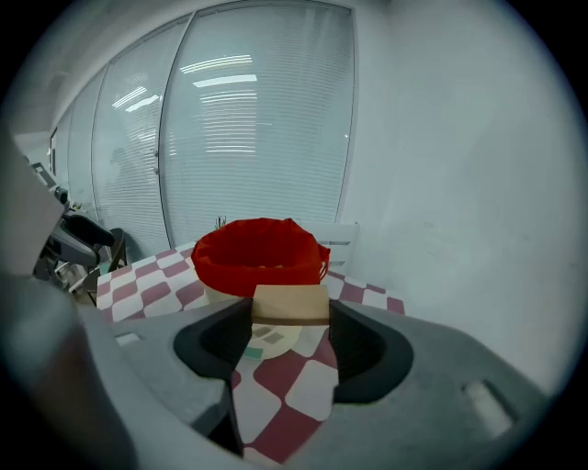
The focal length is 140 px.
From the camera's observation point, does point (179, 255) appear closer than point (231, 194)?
Yes

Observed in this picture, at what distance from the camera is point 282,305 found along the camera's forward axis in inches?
3.77

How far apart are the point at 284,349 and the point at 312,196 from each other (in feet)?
2.170

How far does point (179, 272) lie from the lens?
35.4 centimetres

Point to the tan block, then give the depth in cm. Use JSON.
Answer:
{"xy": [288, 305], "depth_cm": 9.6}

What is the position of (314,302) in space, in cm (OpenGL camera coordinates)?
(1.6, -5.2, -9.7)

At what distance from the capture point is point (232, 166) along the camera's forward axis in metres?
0.646

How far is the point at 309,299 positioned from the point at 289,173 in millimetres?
674

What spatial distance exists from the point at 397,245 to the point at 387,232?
4.42 inches

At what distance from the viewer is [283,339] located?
0.610 ft

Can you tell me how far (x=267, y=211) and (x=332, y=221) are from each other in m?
0.363

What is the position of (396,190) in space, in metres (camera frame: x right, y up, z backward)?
(0.564, 0.234, -0.636)

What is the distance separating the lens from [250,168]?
0.655 m

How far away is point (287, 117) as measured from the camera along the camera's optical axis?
563 millimetres

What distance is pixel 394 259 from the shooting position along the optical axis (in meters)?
0.628

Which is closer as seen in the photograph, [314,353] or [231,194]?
[314,353]

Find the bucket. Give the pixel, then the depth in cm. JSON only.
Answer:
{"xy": [260, 252], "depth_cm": 29.3}

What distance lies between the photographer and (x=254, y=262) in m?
0.299

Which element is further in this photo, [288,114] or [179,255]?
[288,114]
